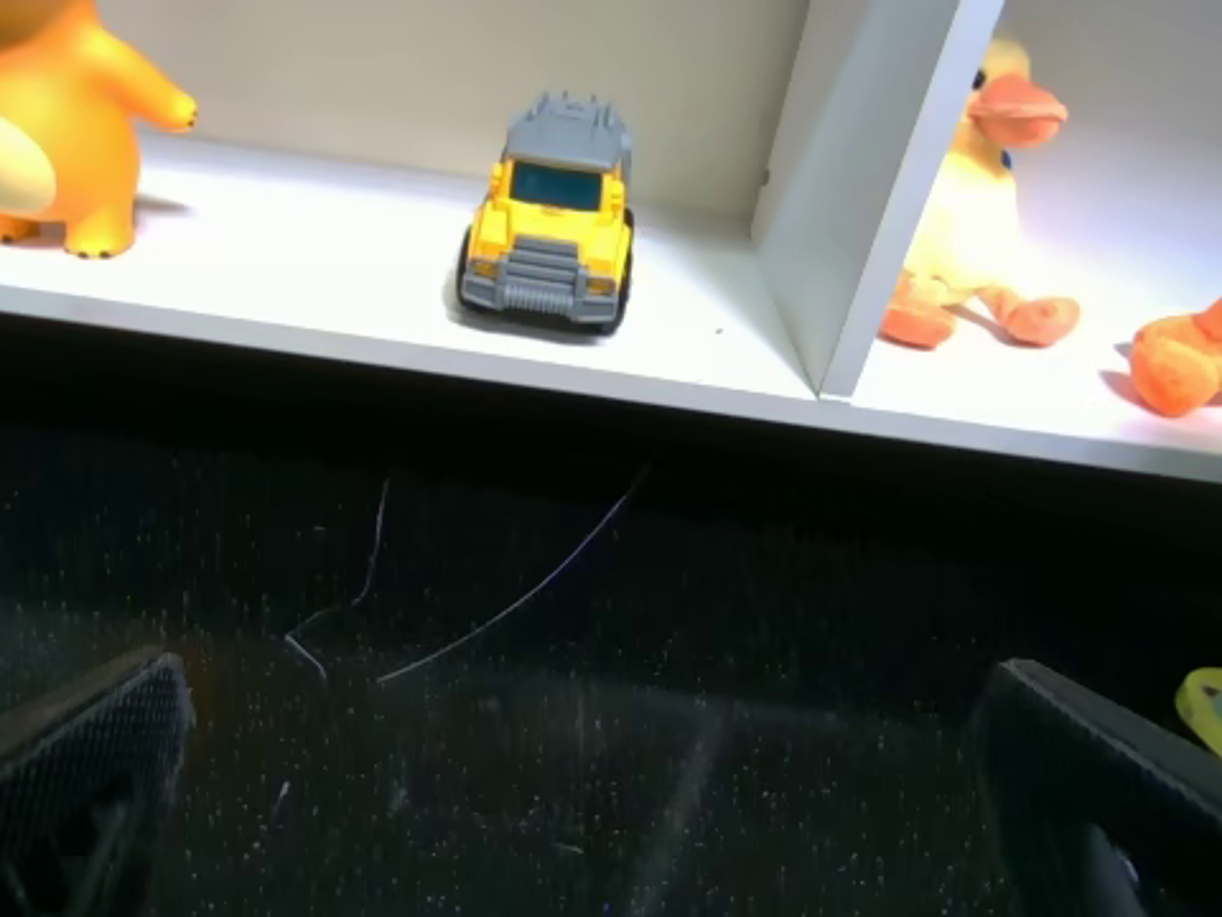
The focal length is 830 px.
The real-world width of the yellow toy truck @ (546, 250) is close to 0.056 m.
